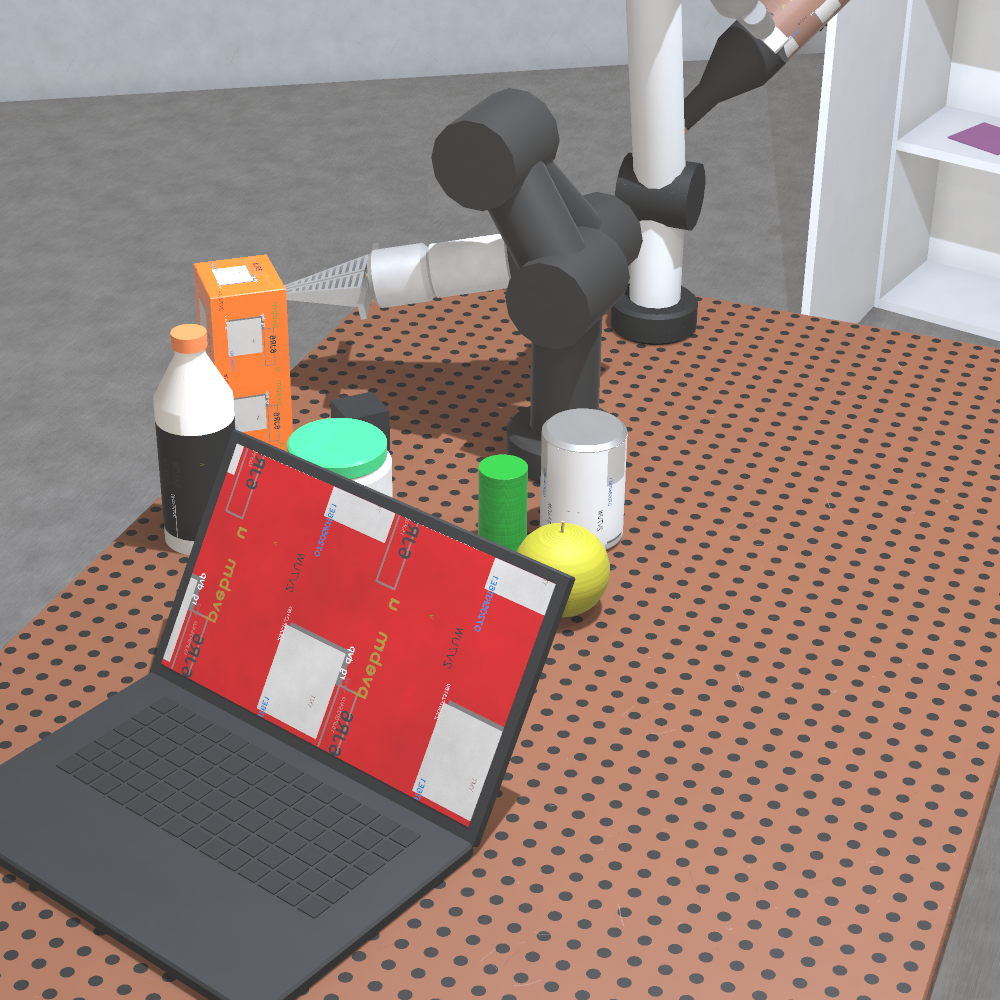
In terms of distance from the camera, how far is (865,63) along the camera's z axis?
3.315m

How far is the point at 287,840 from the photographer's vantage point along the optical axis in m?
1.516

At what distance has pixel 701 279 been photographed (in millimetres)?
3798

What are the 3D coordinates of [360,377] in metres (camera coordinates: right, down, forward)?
(-0.141, -0.124, 2.149)

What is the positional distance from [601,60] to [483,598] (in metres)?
3.382

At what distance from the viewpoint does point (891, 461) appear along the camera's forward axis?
2.013 m

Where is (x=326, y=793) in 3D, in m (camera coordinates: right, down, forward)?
(-0.127, 0.215, 1.562)

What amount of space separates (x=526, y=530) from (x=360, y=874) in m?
0.458

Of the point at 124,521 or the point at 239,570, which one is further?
the point at 124,521

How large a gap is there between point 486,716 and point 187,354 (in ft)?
1.496

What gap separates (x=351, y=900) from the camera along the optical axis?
4.805 feet

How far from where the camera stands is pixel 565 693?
169.2 centimetres

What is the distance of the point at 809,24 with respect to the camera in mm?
2431

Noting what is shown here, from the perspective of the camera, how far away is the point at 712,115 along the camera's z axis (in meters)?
4.492

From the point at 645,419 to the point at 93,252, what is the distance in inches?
80.06

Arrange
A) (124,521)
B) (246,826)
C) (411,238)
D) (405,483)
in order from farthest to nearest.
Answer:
(411,238) > (124,521) > (405,483) > (246,826)

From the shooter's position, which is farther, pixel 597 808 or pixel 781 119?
pixel 781 119
